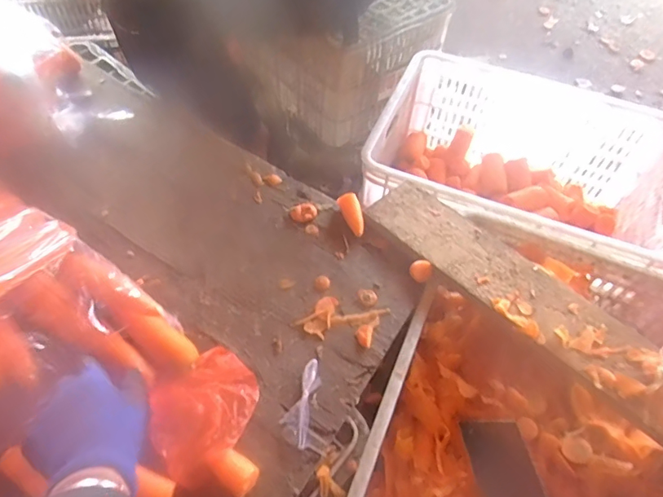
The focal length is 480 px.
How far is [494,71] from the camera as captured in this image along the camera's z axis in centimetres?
94.3

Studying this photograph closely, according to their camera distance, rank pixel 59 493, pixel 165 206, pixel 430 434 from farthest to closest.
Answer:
pixel 165 206 → pixel 430 434 → pixel 59 493

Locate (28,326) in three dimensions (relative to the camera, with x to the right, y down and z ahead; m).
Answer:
(-0.324, 0.083, 0.506)

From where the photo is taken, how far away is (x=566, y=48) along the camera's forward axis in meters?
1.457

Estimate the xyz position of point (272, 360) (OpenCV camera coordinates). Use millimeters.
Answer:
(-69, 132, 558)

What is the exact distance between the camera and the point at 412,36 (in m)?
0.995

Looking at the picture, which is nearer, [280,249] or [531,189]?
[280,249]

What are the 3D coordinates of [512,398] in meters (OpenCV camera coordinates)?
(0.230, 0.192, 0.607)

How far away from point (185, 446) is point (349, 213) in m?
0.353

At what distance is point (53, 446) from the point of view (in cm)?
38.9

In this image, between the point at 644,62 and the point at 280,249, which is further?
the point at 644,62

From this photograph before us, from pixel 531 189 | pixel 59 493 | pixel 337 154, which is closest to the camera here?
pixel 59 493

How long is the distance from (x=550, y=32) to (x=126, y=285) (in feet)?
4.964

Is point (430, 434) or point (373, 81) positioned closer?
point (430, 434)

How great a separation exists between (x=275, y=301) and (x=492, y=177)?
1.979 feet

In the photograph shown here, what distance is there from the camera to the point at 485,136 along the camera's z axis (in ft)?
3.498

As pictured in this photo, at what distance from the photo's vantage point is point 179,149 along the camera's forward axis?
2.331 feet

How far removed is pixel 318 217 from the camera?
26.67 inches

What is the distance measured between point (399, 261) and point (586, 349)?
24.7 cm

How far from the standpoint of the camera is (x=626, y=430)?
58.2 cm

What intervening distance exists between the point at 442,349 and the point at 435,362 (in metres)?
0.023

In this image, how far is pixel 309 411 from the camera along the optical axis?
526mm

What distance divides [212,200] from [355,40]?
48.2cm
